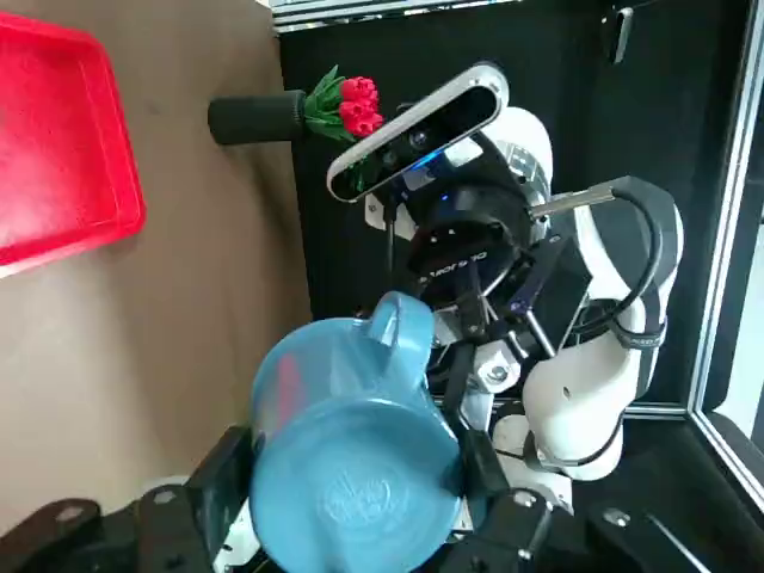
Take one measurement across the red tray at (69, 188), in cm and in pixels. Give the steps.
Real span ≈ 28.3 cm
Opposite edges: (72, 30), (72, 253)
Span in pixels = 253 - 30 = 223 px
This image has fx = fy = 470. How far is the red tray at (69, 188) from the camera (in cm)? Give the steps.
Distance = focal length · real span / span in pixels = 470 · 28.3 / 223 = 59.6 cm
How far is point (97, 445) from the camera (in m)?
0.638
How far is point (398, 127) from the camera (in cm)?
23.3
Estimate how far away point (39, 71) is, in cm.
56.4
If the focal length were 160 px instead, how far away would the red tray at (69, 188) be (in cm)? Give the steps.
Distance = focal length · real span / span in pixels = 160 · 28.3 / 223 = 20.3 cm
